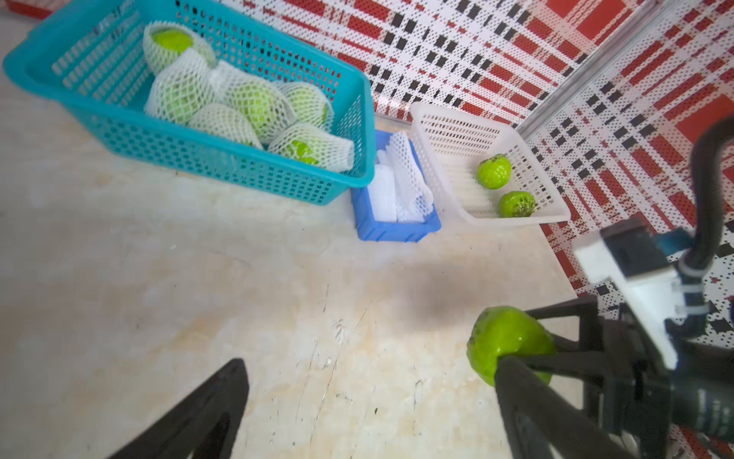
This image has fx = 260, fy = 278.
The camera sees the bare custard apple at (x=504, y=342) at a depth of 23 centimeters.
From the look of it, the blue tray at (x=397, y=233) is 41 centimeters from the camera.
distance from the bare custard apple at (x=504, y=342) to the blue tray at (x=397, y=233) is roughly 21 centimeters
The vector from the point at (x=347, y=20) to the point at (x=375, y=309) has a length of 49 centimeters.
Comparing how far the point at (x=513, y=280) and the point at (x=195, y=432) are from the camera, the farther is the point at (x=513, y=280).
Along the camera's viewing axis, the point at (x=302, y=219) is 39 centimeters out.
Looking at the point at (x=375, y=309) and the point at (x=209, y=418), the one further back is the point at (x=375, y=309).
